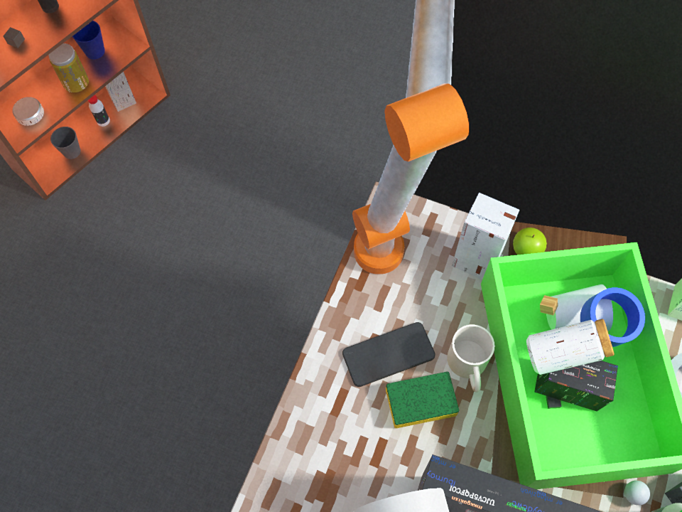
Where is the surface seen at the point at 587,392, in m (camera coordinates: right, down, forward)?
(0.411, 0.228, 1.352)

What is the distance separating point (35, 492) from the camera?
2265 millimetres

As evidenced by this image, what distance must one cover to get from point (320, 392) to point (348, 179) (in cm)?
132.0

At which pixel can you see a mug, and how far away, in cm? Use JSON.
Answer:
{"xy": [470, 350], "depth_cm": 146.5}

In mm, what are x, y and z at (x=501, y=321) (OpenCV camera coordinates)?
(274, 111, 1378)

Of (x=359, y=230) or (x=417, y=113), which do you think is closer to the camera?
(x=417, y=113)

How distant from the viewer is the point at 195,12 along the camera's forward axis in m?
2.96

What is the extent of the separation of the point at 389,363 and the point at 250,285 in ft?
3.70

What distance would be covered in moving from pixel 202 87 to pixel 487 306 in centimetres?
168.2

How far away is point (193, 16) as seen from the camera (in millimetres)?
2950

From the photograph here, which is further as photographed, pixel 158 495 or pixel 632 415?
pixel 158 495

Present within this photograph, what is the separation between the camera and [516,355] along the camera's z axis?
1.34 m

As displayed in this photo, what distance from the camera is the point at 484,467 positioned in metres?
1.38

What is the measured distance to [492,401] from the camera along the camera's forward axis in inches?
56.33

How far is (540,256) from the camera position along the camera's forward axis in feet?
4.63

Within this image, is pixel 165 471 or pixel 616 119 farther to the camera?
pixel 165 471

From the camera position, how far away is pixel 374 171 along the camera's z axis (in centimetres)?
267.5

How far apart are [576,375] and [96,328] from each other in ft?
5.20
